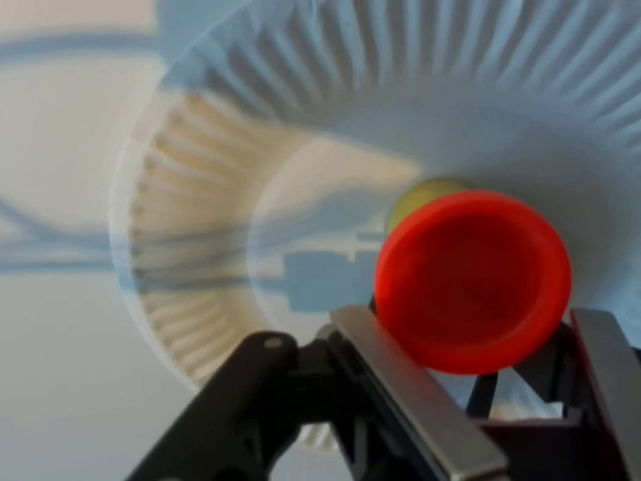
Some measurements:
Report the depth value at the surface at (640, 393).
About 9.0cm from the camera.

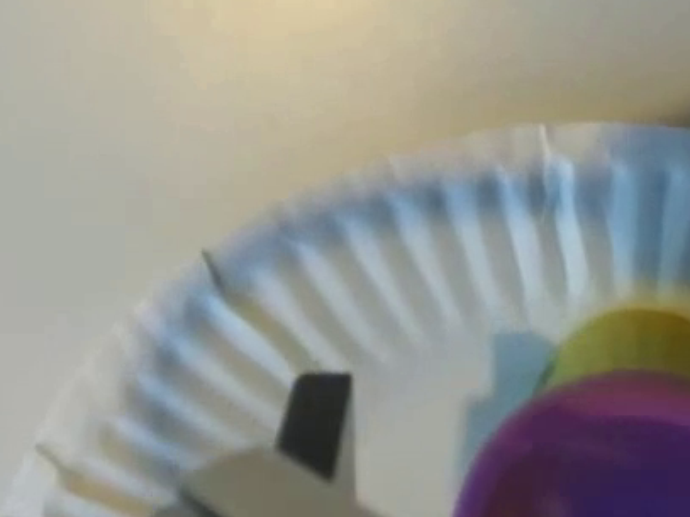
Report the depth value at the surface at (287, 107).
About 21.8cm from the camera.

